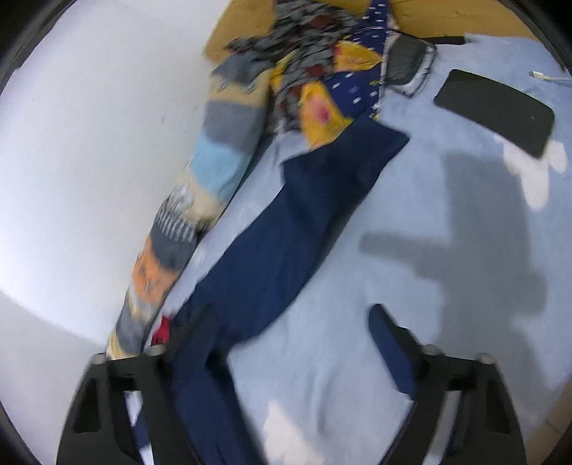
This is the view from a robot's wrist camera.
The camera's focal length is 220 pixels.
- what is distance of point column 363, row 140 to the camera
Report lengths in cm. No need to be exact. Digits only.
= 25
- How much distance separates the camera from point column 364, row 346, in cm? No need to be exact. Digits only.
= 17
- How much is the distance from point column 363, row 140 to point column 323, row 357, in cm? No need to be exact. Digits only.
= 26
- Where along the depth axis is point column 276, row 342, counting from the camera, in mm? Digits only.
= 243
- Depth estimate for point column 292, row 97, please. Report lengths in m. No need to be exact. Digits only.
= 0.37
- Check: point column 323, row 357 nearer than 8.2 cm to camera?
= no
